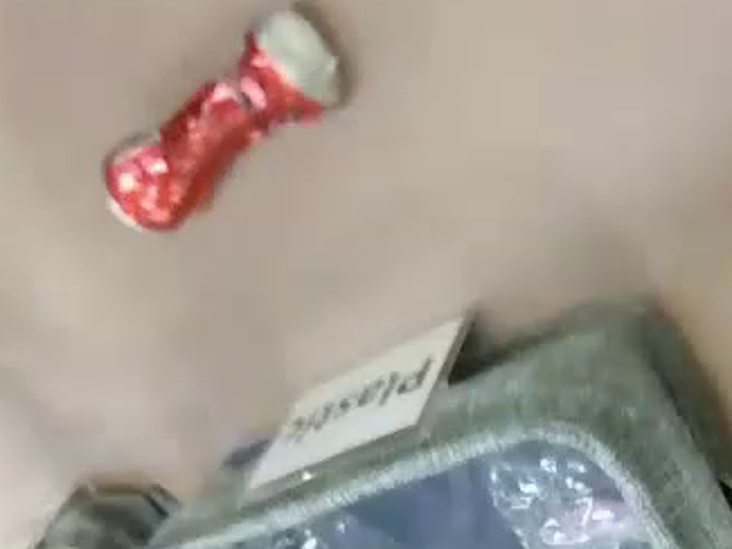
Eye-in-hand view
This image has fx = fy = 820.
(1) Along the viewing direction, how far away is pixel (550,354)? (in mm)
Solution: 303 mm, roughly.
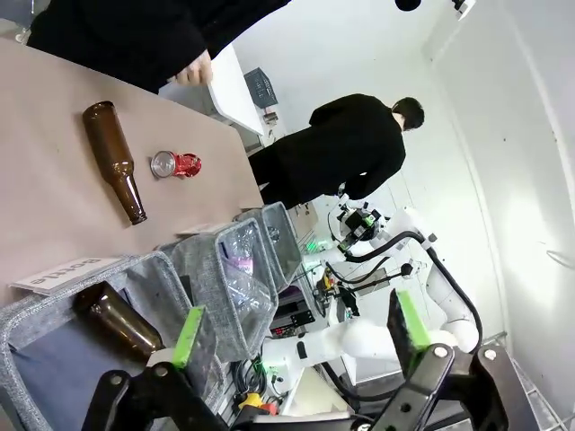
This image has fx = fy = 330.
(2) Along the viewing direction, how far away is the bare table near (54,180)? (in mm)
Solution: 339 mm, roughly.
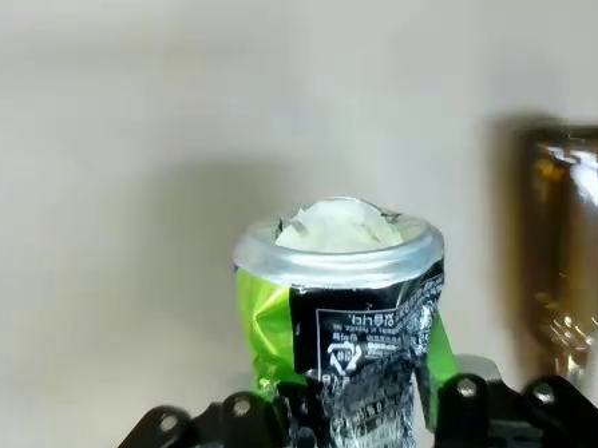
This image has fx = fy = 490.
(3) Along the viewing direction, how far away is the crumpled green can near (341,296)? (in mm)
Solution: 108 mm, roughly.
